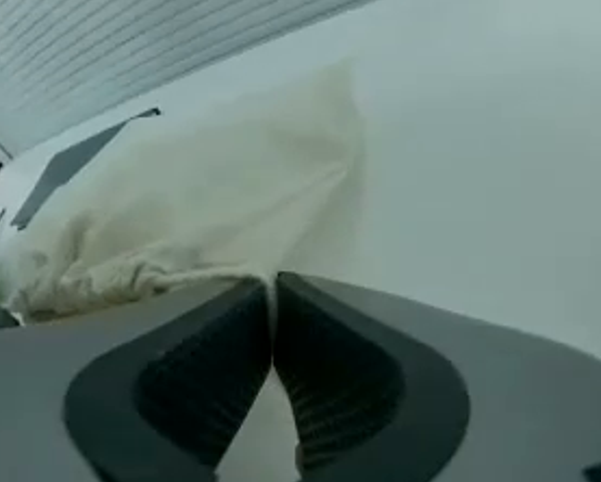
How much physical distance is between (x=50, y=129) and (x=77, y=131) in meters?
0.119

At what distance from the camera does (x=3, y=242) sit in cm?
36.8

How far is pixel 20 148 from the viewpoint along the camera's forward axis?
603 mm

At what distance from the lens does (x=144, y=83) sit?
45.8cm

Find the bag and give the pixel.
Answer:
(196, 179)

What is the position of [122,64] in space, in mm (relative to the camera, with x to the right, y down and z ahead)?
(-294, -268, 428)

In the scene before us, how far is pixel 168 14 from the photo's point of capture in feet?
1.181

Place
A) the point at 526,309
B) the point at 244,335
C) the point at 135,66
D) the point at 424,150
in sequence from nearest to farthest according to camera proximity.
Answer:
the point at 244,335
the point at 526,309
the point at 424,150
the point at 135,66

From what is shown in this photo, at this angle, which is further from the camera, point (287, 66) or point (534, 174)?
point (287, 66)

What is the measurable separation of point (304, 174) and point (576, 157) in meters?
0.162

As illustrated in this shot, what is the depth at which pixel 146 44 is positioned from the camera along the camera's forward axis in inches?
15.73

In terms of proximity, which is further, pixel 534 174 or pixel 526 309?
pixel 534 174

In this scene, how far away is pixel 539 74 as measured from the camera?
0.606 ft

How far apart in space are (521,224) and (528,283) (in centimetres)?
3.0

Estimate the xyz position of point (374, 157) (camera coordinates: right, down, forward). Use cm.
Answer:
(5.0, -5.3, 21.1)

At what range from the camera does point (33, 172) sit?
477 millimetres

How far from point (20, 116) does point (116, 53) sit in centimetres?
32.8

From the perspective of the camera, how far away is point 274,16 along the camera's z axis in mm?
367
